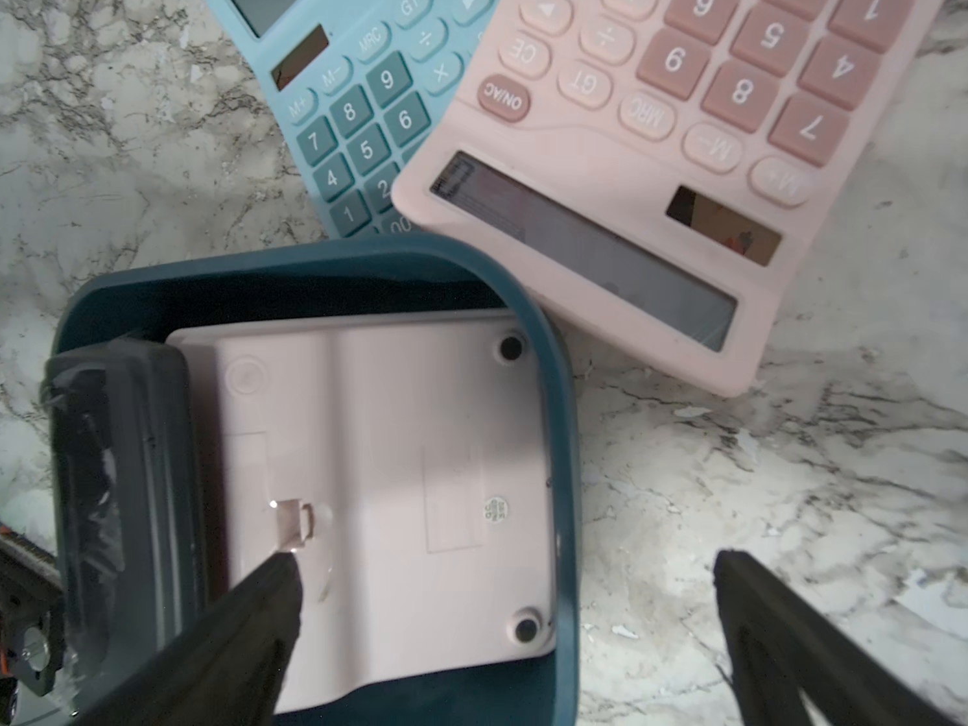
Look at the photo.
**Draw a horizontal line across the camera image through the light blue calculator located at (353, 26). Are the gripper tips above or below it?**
below

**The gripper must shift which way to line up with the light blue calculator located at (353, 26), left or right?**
left

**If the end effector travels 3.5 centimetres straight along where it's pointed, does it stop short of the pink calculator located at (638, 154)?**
yes

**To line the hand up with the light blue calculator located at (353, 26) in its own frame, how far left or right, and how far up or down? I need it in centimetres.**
left by 5.9; up by 11.3

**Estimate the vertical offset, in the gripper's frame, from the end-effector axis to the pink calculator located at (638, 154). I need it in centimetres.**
up by 7.4

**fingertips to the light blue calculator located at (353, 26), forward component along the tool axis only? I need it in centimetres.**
14.4

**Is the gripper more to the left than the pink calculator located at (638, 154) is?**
yes

